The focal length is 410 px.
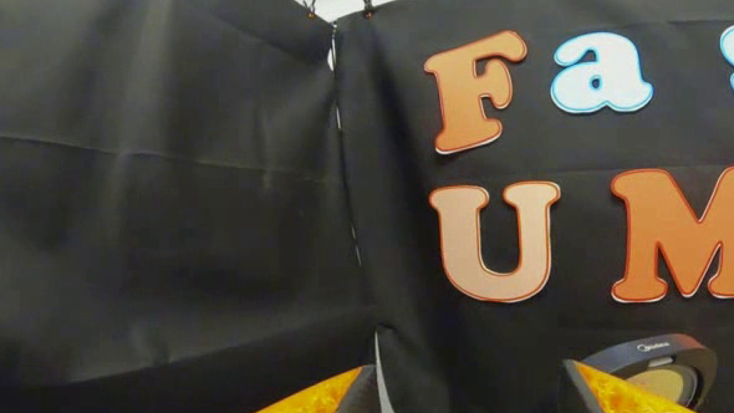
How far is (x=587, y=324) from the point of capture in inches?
27.93

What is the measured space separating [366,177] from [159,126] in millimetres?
584

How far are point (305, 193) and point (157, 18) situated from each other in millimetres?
595

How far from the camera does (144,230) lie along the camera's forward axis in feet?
2.031

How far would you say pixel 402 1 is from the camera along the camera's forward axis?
106.2 cm

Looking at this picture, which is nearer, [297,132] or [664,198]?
[664,198]

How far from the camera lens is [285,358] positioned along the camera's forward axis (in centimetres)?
80.9

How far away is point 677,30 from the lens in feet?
1.962

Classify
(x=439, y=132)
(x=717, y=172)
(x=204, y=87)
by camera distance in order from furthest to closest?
(x=439, y=132), (x=204, y=87), (x=717, y=172)

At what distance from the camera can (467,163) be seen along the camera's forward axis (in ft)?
3.022

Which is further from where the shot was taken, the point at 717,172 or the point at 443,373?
the point at 443,373

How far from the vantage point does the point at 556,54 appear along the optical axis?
78.5cm

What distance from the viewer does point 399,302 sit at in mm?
1054

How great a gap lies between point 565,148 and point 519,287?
369 millimetres

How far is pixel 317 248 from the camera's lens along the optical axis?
0.987 meters

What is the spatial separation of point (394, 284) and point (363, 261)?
0.114 meters

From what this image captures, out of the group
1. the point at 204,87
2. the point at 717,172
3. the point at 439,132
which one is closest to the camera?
the point at 717,172

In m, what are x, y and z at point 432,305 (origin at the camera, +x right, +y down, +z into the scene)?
(0.169, 0.305, 1.036)

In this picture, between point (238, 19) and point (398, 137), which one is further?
point (398, 137)

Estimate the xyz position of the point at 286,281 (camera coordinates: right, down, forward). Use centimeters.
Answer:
(-18.6, 19.0, 87.7)

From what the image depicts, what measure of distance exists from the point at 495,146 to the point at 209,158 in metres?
0.632

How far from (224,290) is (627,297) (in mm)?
801

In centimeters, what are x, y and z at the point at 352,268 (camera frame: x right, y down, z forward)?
(-4.3, 19.0, 108.0)
